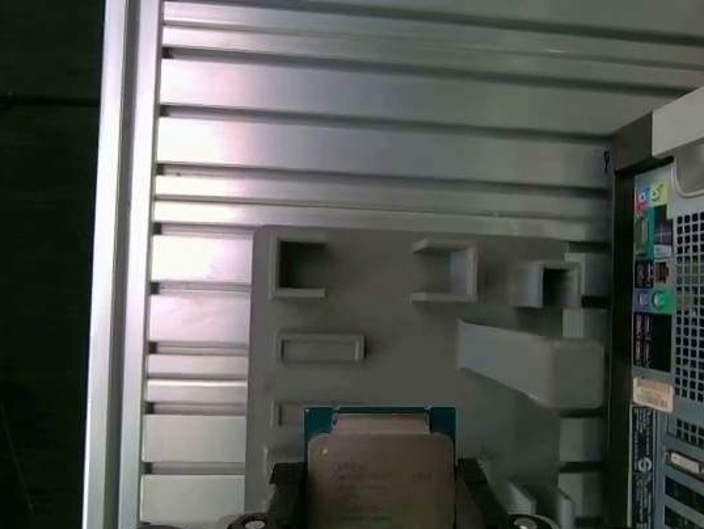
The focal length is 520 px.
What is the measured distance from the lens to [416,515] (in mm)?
147

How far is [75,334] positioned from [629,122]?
45.16 inches

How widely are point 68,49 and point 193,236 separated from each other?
1068mm

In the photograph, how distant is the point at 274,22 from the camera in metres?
0.363

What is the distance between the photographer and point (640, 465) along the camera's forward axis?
35.7 centimetres

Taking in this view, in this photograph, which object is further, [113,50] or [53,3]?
[53,3]

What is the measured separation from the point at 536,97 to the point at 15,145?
1176 mm

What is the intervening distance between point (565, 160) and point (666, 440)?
201 mm

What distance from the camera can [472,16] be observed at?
378 millimetres

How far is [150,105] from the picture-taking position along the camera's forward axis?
0.351 m

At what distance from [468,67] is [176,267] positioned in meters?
0.248

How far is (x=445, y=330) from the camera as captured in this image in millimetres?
358

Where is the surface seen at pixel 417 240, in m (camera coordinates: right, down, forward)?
(0.045, -0.016, 0.359)

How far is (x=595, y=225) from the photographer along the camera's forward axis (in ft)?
1.251

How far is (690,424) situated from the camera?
0.308 meters

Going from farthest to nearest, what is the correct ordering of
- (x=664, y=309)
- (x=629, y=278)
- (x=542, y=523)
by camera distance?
(x=629, y=278), (x=664, y=309), (x=542, y=523)

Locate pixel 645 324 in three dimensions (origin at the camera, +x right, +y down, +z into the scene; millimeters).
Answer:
(197, 41, 347)

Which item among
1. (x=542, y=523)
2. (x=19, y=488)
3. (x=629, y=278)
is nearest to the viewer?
(x=542, y=523)

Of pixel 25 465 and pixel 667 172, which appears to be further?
pixel 25 465

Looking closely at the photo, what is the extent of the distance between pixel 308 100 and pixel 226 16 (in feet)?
0.264

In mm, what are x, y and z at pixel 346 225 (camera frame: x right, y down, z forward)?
(-4, -27, 362)

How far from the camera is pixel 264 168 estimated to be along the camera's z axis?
1.175 feet

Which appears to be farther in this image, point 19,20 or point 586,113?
point 19,20
